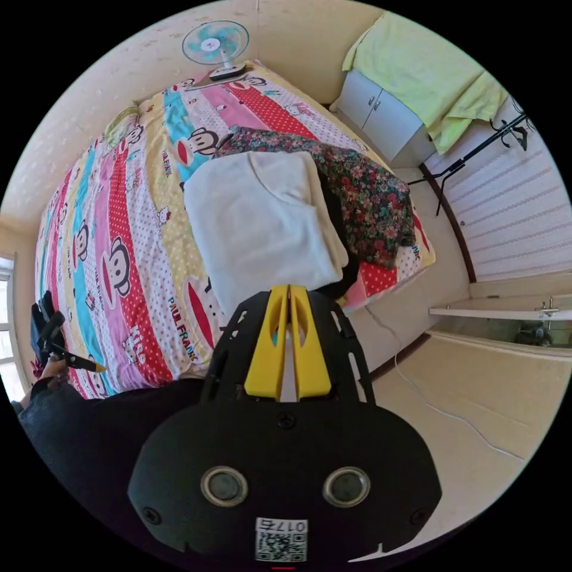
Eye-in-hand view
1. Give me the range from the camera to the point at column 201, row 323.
34.9 cm.
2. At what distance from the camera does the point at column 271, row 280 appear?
25.5 cm.
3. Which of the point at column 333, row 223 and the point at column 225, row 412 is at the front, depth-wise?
The point at column 225, row 412.
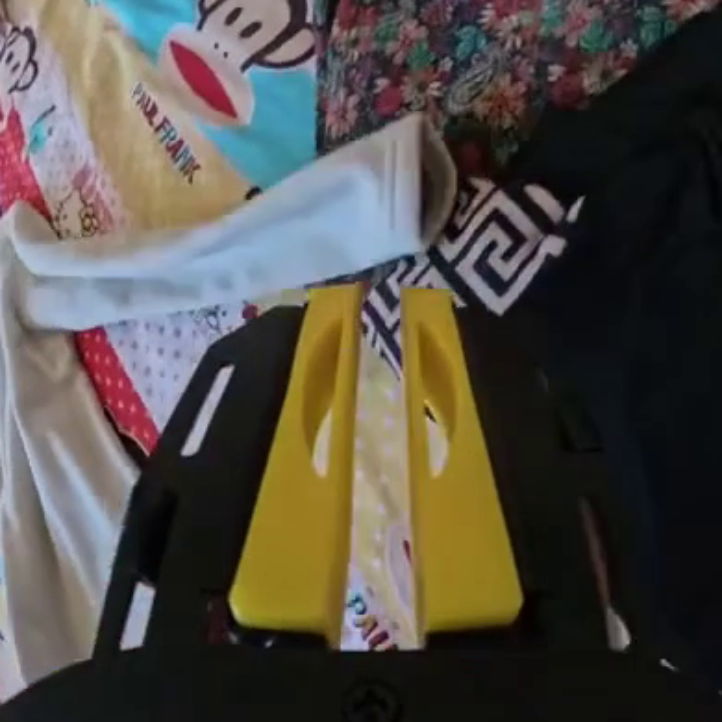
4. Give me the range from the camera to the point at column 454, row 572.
6.6 cm.
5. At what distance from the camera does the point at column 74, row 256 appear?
42.7 cm.
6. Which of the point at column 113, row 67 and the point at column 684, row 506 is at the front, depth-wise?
The point at column 684, row 506.
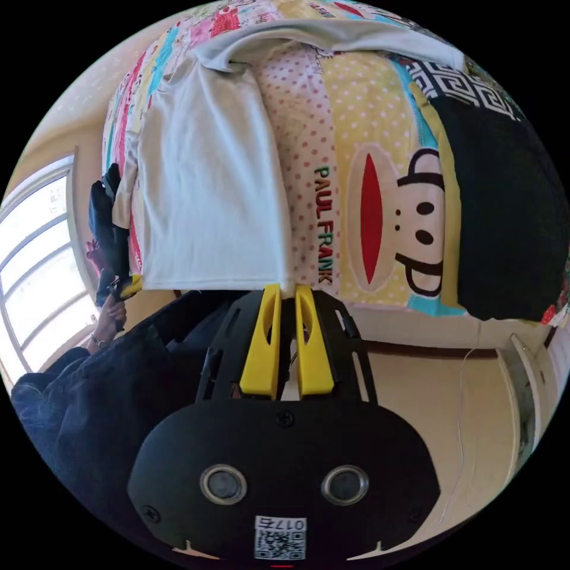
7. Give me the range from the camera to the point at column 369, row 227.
18.2 cm.
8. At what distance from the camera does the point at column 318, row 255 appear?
22.2 cm.
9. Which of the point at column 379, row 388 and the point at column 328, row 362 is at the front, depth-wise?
The point at column 328, row 362.
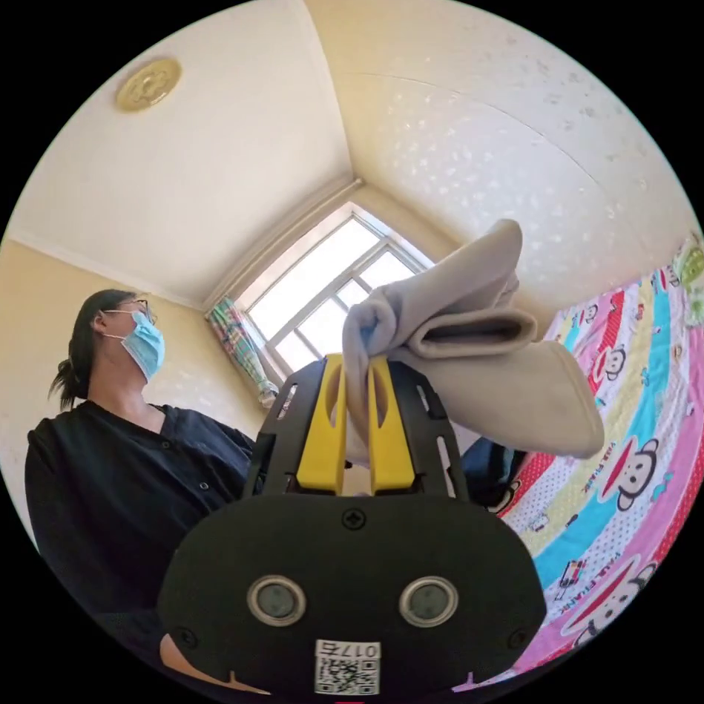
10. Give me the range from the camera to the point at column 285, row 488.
5.5 cm.
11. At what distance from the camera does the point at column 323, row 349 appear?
201.4 cm.
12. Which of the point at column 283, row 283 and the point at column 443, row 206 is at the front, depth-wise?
The point at column 443, row 206.
